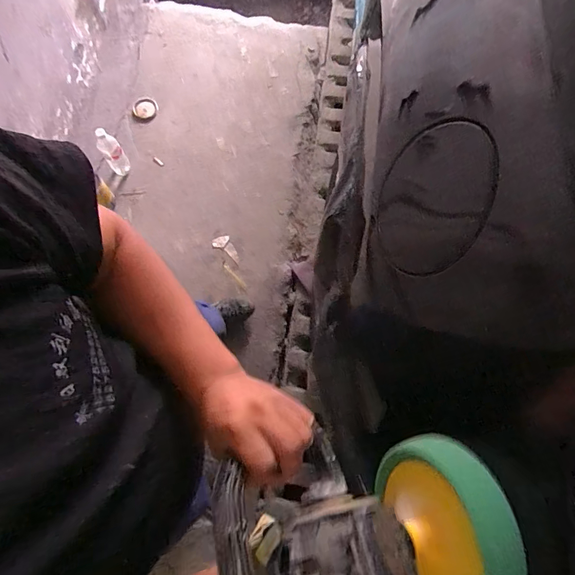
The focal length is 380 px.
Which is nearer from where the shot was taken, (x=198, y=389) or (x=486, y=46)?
(x=198, y=389)

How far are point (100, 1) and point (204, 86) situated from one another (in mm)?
500

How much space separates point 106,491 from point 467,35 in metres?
0.678

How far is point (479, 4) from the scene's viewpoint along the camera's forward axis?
1.690 ft

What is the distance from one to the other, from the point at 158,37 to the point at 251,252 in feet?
3.382

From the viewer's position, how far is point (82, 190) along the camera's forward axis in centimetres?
32.1

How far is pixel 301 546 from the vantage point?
0.318 metres

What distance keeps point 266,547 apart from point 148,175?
1.457 m

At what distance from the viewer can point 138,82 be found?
1591 mm

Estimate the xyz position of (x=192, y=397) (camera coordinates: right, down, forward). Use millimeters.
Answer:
(-89, 103, 358)

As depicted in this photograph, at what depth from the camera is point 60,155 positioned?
309 millimetres

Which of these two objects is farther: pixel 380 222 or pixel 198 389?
pixel 380 222

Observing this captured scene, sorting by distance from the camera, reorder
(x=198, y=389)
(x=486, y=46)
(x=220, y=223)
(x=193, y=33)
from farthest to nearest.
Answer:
1. (x=193, y=33)
2. (x=220, y=223)
3. (x=486, y=46)
4. (x=198, y=389)

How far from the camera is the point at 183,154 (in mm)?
1550

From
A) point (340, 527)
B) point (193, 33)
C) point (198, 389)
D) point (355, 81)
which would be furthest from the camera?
point (193, 33)

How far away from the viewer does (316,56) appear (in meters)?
1.744

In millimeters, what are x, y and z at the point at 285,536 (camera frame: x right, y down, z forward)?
(-2, 214, 329)

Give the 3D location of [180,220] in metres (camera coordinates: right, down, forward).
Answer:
(-0.414, -0.258, 1.474)

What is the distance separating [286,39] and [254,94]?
35.6 cm

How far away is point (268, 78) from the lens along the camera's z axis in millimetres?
1612

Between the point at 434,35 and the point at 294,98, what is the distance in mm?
1181

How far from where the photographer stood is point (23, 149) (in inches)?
11.15

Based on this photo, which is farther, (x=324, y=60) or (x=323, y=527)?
(x=324, y=60)
